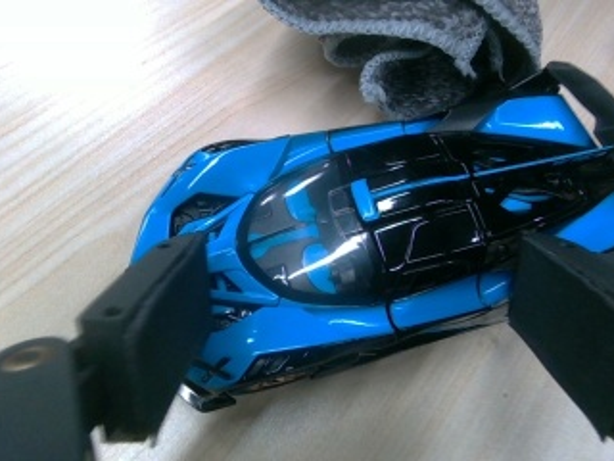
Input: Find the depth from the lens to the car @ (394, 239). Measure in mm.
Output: Approx. 104 millimeters
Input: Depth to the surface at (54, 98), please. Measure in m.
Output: Approx. 0.159 meters
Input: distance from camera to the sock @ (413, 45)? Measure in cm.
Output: Approx. 14.2 centimeters
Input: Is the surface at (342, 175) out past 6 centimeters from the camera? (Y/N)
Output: Y
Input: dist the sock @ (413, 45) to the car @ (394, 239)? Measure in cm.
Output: Approx. 7.8 centimeters
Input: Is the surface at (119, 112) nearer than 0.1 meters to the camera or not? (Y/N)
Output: N
